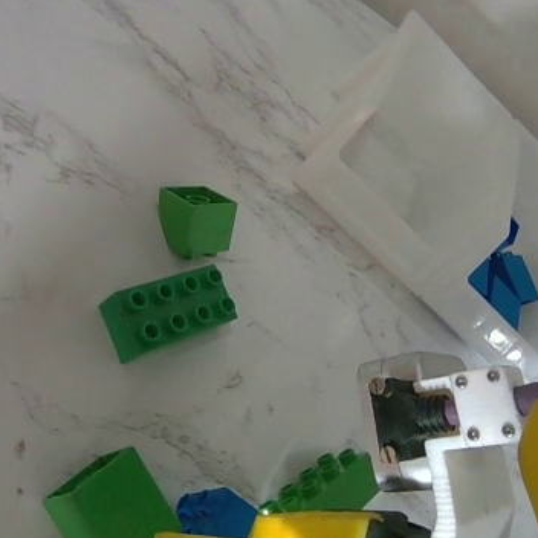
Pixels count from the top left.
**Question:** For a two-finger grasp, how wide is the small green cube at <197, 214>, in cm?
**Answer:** about 3.9 cm

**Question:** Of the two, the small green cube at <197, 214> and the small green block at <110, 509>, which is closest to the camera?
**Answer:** the small green block

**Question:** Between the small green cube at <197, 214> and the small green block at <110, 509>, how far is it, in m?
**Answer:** about 0.149 m

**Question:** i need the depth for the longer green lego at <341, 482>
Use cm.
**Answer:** about 29.3 cm

